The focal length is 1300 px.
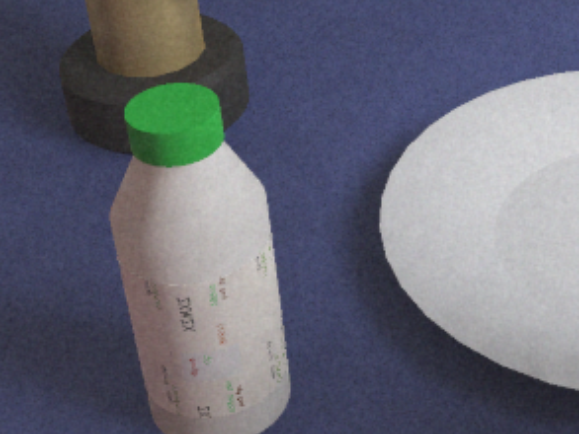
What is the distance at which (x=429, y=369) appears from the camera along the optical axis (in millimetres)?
508

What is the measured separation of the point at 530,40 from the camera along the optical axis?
69.9cm

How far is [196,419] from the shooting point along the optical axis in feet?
1.580

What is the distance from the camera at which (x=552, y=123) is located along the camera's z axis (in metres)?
0.615

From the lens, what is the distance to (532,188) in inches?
23.08

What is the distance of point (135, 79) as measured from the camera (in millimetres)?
632

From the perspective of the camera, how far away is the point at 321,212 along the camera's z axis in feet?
1.951

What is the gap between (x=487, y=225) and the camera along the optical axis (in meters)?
0.566

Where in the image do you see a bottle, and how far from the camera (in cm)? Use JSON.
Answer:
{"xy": [198, 273], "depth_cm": 44.0}
